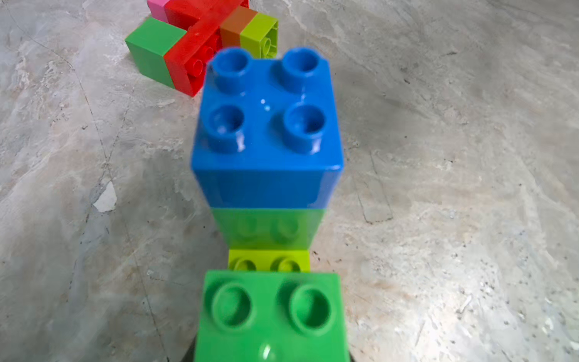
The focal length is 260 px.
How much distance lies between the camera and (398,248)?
0.551ft

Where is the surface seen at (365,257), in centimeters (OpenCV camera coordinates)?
(4.4, 4.3, 16.4)

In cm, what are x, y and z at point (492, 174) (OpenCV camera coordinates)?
(14.0, -0.5, 19.6)

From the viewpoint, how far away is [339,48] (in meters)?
0.244

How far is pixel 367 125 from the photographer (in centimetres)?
20.7

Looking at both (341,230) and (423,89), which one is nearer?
(341,230)

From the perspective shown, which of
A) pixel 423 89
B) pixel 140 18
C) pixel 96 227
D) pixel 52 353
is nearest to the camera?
pixel 52 353

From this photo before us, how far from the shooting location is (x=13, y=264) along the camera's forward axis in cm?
14.4

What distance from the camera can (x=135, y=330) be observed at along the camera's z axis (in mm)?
136

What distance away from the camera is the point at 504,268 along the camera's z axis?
16.9cm

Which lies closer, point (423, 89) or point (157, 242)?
point (157, 242)

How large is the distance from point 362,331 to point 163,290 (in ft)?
0.370

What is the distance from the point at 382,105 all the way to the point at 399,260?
115 mm

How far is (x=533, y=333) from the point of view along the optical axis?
0.508 ft

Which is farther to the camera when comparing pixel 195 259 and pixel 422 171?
pixel 422 171

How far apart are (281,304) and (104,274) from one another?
14.0 centimetres

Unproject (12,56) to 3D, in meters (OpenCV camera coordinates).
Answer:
(-0.261, -0.110, 0.216)

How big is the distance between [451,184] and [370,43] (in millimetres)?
142

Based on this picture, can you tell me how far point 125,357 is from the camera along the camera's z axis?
13.1 centimetres

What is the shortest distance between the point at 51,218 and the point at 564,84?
1.345 ft

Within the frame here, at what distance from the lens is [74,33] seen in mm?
234

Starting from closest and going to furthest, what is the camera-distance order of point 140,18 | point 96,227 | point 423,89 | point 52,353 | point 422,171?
1. point 52,353
2. point 96,227
3. point 422,171
4. point 423,89
5. point 140,18

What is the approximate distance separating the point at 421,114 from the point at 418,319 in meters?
0.141
